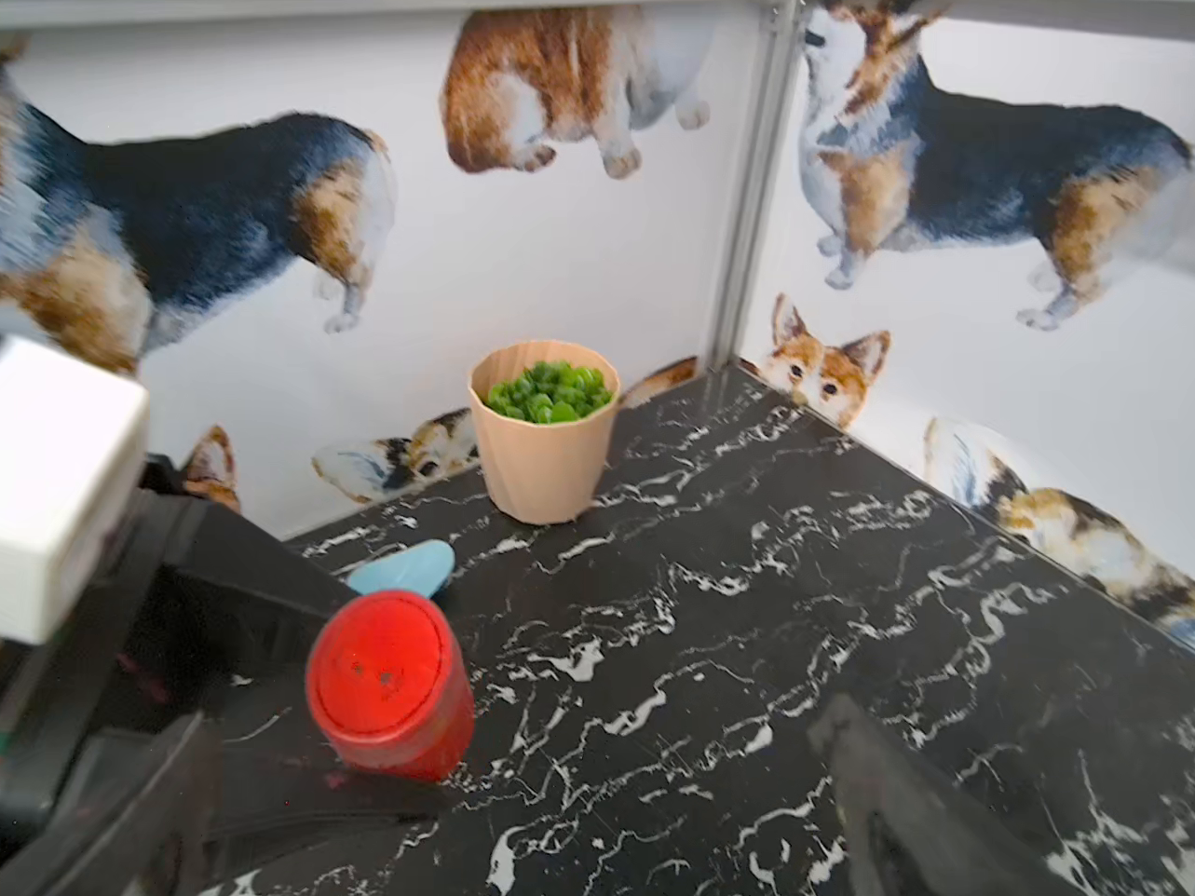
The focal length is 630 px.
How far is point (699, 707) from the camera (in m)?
0.440
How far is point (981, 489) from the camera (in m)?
0.622
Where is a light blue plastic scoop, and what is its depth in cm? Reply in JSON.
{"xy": [413, 571], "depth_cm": 51.4}
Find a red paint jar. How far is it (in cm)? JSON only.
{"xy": [387, 683], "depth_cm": 13.3}
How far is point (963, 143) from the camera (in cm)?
55.8
